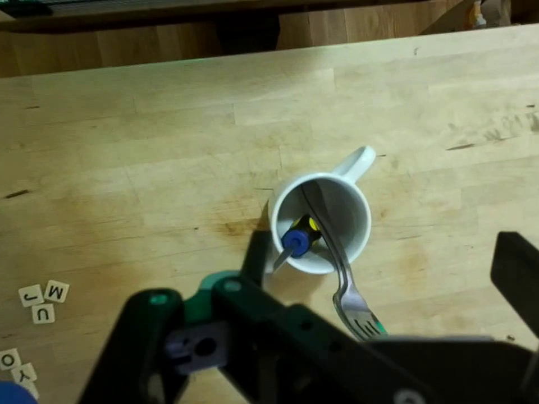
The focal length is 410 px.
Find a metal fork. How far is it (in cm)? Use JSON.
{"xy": [357, 316], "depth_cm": 30.1}
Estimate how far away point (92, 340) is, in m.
0.412
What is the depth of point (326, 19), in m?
1.274
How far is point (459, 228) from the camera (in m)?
0.453
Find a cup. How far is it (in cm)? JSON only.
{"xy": [347, 203], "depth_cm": 37.2}
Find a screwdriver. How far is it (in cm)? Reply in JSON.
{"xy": [302, 234], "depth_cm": 32.3}
